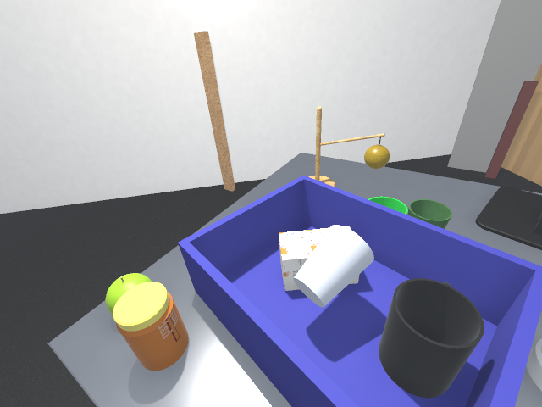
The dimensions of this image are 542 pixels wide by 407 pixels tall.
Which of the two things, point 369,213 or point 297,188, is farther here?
point 297,188

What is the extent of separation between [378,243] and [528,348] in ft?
0.815

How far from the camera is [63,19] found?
189.0 centimetres

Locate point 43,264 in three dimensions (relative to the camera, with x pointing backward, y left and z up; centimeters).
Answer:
(-193.1, 169.6, -45.2)

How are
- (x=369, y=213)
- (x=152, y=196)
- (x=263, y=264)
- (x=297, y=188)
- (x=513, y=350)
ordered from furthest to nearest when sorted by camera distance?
(x=152, y=196) > (x=297, y=188) > (x=263, y=264) > (x=369, y=213) > (x=513, y=350)

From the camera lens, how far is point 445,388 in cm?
30.7

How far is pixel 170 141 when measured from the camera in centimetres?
245.8

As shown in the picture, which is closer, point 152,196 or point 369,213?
point 369,213

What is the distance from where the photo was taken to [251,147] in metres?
2.605

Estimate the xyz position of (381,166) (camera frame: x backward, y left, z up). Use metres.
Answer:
(-0.614, -0.262, 0.087)

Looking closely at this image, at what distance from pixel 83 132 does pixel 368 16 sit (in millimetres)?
2652

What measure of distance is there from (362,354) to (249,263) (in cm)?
25.2

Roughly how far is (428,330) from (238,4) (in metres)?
2.394

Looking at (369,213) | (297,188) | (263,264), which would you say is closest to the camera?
(369,213)

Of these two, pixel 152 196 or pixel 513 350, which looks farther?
pixel 152 196

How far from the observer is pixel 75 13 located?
1.881 meters

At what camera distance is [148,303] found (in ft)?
1.077

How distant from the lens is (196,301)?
45.9cm

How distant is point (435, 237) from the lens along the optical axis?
1.290 ft

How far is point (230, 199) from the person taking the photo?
2502 millimetres

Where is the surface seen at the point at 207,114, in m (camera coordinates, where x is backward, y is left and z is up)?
(-2.373, 0.586, 0.819)

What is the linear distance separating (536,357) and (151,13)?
2.591m

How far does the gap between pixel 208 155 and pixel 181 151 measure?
259 mm
